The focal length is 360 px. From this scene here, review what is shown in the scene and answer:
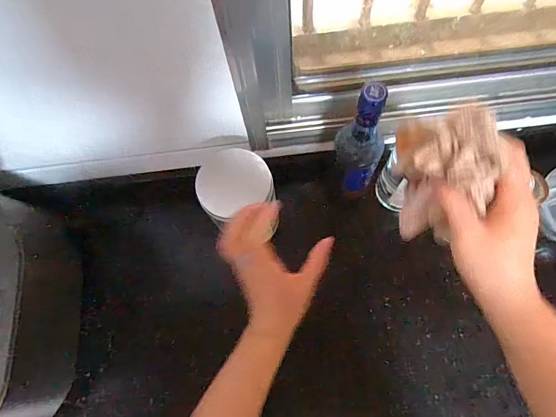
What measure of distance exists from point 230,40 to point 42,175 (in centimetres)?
38.9

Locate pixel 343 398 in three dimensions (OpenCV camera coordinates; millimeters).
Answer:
(105, 303, 567)

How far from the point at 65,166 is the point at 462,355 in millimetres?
672

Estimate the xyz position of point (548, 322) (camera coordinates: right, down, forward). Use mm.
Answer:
(200, 84, 254)

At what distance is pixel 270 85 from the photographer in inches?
18.44

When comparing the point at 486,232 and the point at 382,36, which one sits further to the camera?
the point at 382,36

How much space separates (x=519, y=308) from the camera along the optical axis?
10.16 inches

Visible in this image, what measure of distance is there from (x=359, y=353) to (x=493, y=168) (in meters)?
0.41

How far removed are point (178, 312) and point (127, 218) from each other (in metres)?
0.21

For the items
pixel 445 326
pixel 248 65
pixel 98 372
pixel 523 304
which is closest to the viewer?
pixel 523 304

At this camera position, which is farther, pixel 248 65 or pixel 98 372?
pixel 98 372

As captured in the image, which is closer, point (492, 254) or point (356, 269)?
point (492, 254)

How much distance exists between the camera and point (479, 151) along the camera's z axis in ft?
0.88

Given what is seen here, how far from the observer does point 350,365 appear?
57.6 centimetres

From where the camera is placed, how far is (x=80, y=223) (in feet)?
2.05

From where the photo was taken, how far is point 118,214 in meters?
0.67

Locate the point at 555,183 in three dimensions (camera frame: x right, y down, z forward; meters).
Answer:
(0.474, -0.043, 0.585)

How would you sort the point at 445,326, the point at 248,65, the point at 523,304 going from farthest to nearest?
the point at 445,326, the point at 248,65, the point at 523,304

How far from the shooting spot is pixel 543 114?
0.56m

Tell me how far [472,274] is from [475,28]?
524 millimetres

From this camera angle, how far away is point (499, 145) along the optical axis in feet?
0.88

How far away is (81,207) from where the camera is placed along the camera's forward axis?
623mm

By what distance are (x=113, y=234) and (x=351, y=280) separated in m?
0.43
